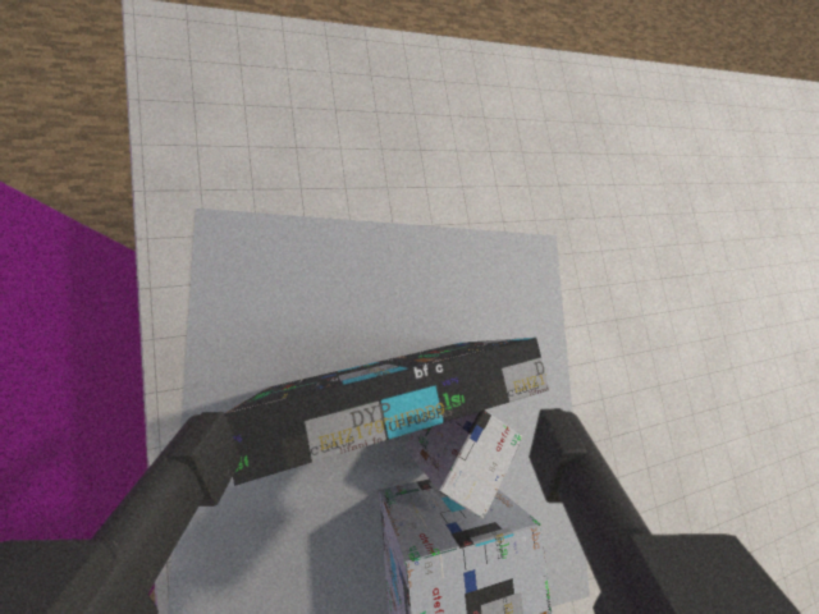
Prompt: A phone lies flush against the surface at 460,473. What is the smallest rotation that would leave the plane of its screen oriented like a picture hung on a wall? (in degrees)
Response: Approximately 89°

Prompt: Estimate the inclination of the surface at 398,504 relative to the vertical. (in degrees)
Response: Approximately 0°

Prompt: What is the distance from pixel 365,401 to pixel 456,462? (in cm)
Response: Approximately 7 centimetres

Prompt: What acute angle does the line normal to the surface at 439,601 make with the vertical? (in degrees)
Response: Approximately 0°

